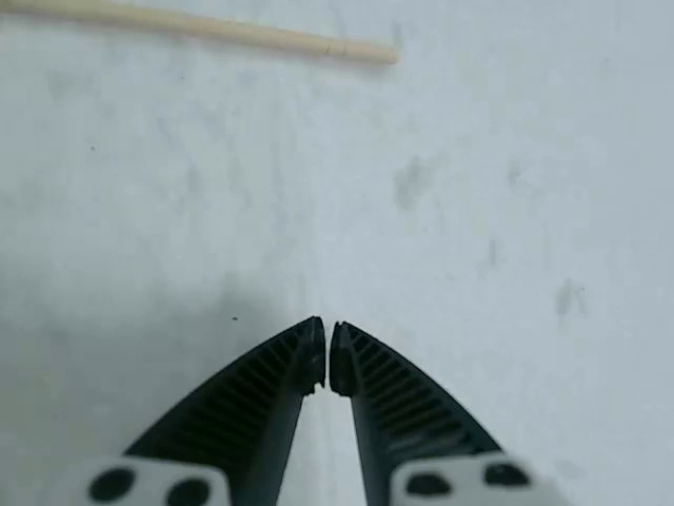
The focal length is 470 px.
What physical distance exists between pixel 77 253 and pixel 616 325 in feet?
0.732

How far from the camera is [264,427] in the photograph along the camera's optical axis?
9.2 centimetres

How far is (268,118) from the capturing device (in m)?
0.172

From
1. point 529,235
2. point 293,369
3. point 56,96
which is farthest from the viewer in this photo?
point 529,235

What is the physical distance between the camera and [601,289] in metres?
0.222

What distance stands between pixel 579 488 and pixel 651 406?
0.184 feet

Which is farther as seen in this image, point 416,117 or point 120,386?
point 416,117

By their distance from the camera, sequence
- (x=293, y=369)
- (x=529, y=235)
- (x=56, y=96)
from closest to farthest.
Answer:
(x=293, y=369)
(x=56, y=96)
(x=529, y=235)

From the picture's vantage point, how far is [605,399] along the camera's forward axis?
0.214 m

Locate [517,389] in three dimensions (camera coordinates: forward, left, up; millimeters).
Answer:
(198, -70, -56)

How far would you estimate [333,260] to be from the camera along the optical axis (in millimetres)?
174

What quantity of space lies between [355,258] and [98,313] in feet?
0.284

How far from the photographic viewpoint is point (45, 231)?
0.142 metres

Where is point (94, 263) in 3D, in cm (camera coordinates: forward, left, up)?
(14.6, 7.8, -0.3)

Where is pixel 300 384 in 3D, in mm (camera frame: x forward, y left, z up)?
(115, 12, -32)

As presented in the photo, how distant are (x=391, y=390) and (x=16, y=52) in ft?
0.496

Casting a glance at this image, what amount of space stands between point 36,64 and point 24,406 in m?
0.103

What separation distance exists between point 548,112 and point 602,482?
0.550 feet

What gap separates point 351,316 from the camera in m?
0.174

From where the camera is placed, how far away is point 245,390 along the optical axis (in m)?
0.102

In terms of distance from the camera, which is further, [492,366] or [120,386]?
[492,366]

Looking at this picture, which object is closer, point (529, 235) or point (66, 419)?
point (66, 419)

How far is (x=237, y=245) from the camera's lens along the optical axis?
0.162 m
